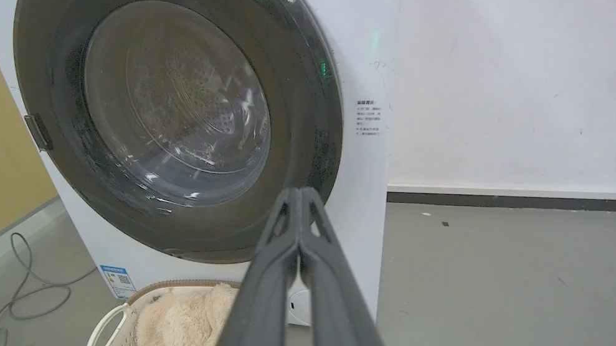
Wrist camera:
Could you check which is nearer to the camera, the white washing machine at (x=363, y=51) or pixel (x=235, y=198)? Answer: the white washing machine at (x=363, y=51)
How far into the scene is pixel (x=317, y=99), counting from the camera? Answer: 35.6 centimeters
Report the point-to-point distance between pixel (x=511, y=258) and the white washing machine at (x=363, y=51). Answer: 73.4 centimeters
Pixel (x=294, y=67) is how far from pixel (x=235, y=198)? Answer: 23.8 centimeters
Give the depth of pixel (x=294, y=67) relative to the camera. Answer: 34.8 centimeters
How far are pixel (x=255, y=205) and pixel (x=540, y=329) from each other? Answer: 64.1 centimeters
How far are pixel (x=317, y=99) and pixel (x=594, y=265) from each other? Answer: 86.4 centimeters
